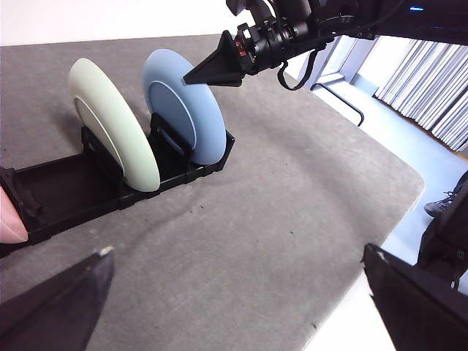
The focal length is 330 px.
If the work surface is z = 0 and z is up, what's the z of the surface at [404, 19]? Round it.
It's 0.36 meters up.
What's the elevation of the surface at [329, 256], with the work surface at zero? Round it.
Its height is 0.00 meters.
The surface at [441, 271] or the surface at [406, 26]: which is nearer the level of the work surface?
It's the surface at [441, 271].
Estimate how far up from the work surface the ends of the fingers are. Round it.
The tips are 0.32 meters up.
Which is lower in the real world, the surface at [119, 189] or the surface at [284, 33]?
The surface at [119, 189] is lower.
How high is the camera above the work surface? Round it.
The camera is at 0.42 meters.
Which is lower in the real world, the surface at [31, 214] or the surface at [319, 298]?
The surface at [319, 298] is lower.
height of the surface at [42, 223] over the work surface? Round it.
Its height is 0.02 meters.
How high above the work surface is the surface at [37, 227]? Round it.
It's 0.02 meters up.
